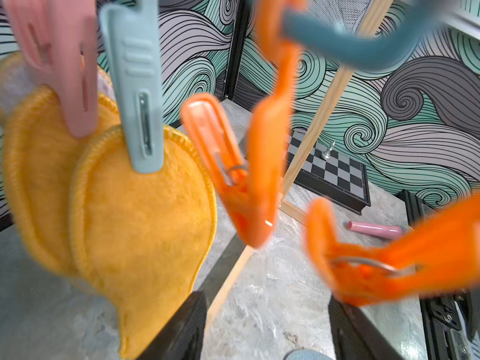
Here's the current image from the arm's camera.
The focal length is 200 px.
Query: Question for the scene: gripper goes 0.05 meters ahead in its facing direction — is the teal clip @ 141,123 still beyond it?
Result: No.
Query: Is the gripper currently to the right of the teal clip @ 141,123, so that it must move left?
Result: Yes.
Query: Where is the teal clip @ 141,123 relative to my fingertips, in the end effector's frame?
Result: 0.060 meters to the left; 0.069 meters up; 0.036 meters forward.
